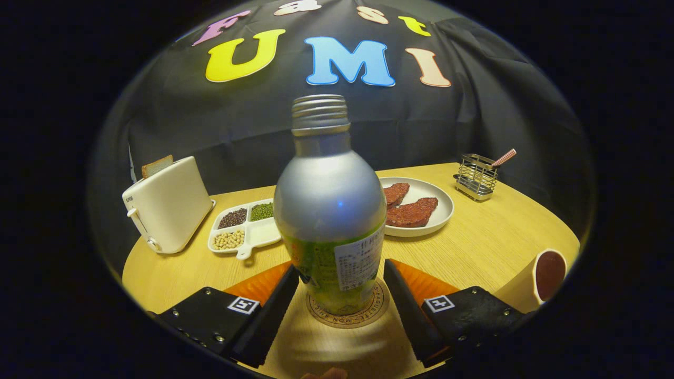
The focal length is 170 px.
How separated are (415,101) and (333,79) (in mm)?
331

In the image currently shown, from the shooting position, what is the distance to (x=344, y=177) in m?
0.074

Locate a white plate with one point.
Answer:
(440,218)

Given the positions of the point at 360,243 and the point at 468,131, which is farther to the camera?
the point at 468,131

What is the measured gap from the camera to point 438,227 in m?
0.219

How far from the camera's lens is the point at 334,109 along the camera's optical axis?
6.7cm

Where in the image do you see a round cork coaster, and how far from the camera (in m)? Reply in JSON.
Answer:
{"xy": [368, 314], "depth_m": 0.122}

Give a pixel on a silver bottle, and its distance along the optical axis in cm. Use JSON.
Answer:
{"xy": [330, 205], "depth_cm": 7.0}

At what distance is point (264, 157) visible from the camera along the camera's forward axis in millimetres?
486

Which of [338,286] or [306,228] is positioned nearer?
[306,228]

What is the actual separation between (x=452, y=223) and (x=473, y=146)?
27.33 inches

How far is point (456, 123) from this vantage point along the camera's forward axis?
2.033 feet

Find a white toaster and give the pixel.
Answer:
[168,210]

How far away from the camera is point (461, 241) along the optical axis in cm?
20.4

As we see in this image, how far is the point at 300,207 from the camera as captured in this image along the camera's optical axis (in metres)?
0.071

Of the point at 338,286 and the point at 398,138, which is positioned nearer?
the point at 338,286

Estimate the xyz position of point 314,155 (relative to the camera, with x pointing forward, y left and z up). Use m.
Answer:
(0.076, 0.013, 0.022)

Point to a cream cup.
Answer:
(545, 276)

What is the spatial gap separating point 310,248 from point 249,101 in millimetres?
551

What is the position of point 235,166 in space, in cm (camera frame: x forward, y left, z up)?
(46.9, 34.4, 11.2)

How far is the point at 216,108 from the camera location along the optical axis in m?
0.364

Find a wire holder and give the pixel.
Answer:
(476, 176)
